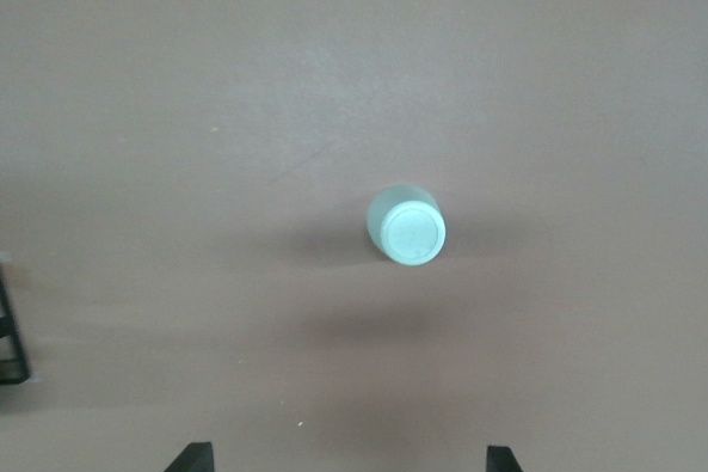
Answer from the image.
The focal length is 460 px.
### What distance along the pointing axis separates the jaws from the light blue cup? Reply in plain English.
Still 9.4in.

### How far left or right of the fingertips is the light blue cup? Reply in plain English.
1.1in right, roughly.

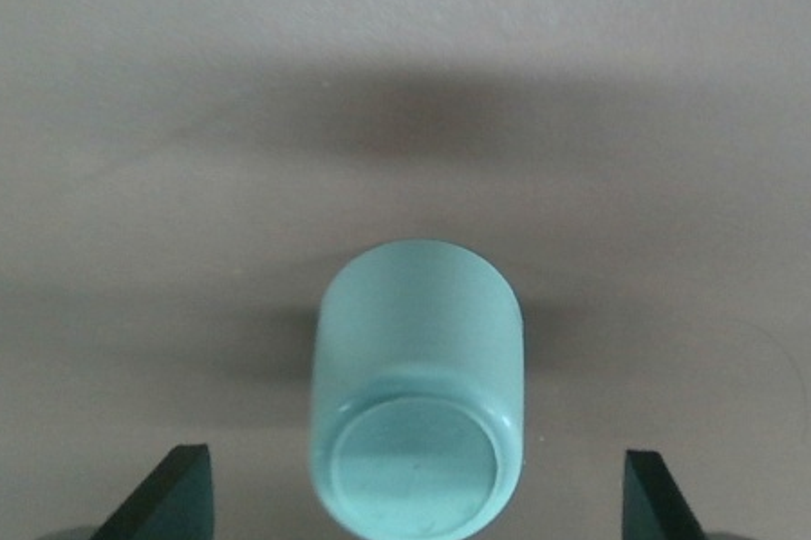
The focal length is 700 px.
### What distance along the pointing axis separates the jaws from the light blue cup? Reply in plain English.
Still 0.4in.

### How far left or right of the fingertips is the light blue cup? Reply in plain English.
0.1in left, roughly.

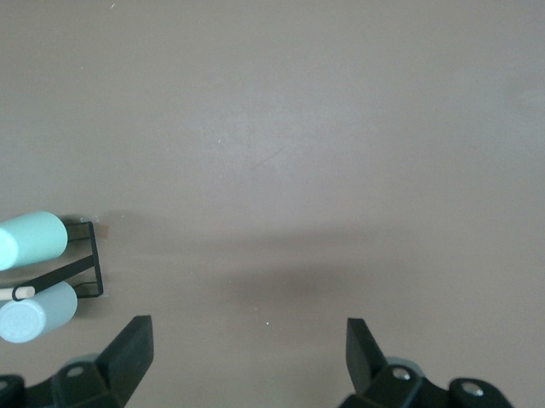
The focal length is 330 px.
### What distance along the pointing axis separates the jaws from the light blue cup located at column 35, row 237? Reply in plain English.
Still 10.8in.

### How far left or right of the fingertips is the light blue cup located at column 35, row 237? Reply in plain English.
12.0in left, roughly.

